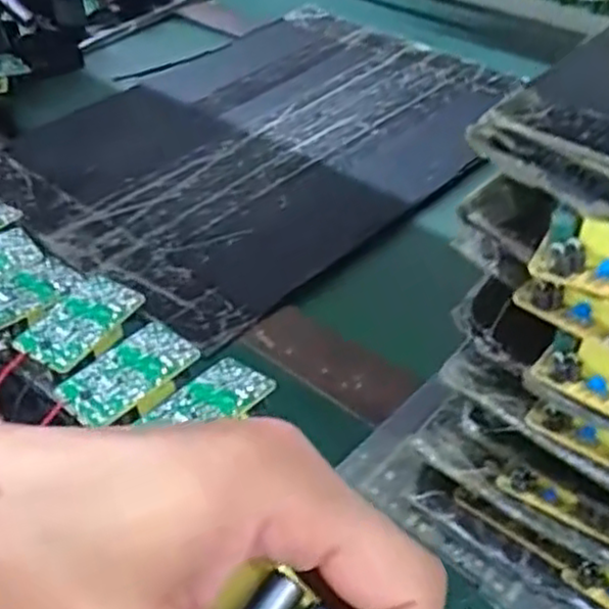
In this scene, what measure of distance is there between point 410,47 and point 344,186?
0.269 metres

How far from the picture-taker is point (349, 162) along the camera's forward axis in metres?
0.640

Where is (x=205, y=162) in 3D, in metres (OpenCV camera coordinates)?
(-0.086, -0.124, 0.646)

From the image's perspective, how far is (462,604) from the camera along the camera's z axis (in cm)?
35.6

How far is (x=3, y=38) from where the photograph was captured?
0.771 m

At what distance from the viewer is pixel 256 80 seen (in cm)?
75.8

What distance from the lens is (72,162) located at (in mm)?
660

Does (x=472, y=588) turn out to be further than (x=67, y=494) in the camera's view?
Yes

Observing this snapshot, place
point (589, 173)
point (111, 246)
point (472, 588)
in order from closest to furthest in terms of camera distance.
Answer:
1. point (589, 173)
2. point (472, 588)
3. point (111, 246)

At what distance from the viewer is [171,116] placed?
711mm

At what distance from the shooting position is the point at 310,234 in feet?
1.850

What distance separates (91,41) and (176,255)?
41.3 centimetres

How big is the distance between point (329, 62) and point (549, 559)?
585 millimetres

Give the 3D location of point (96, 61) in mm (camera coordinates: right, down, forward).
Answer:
(-240, -280, 856)

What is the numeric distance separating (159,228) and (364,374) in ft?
0.703

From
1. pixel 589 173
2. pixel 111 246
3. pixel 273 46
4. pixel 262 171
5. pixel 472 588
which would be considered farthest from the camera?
pixel 273 46

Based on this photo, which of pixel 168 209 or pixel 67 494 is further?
pixel 168 209

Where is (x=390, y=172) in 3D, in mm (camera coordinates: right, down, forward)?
(74, -114, 626)

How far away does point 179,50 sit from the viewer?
831 millimetres

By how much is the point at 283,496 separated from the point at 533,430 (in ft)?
0.571

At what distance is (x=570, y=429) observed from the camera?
29.6 centimetres

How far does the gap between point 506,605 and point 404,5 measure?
0.698 m

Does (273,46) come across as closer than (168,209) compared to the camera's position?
No
